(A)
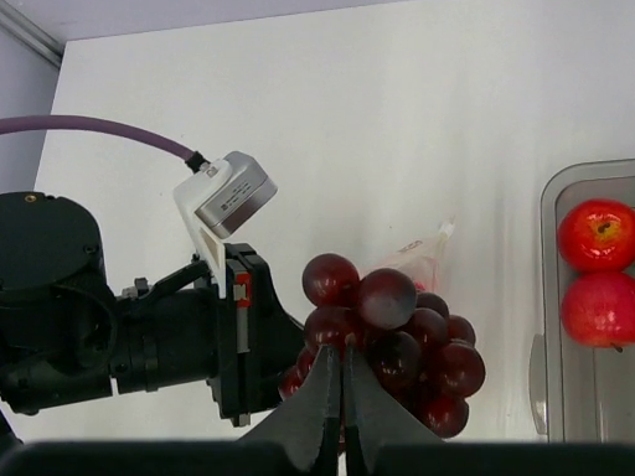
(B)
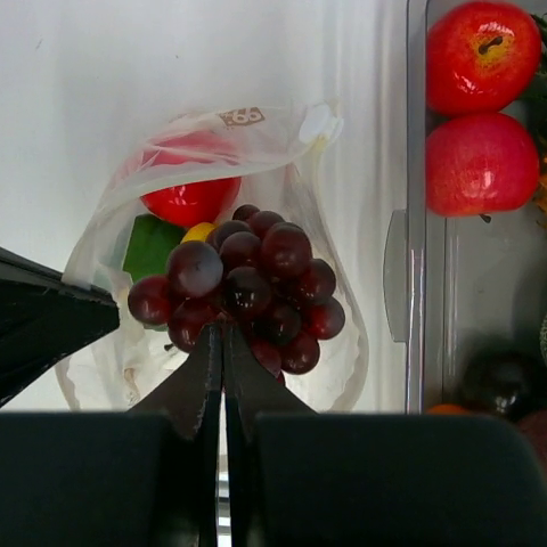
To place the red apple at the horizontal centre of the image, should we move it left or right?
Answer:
left
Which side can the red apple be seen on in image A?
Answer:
right
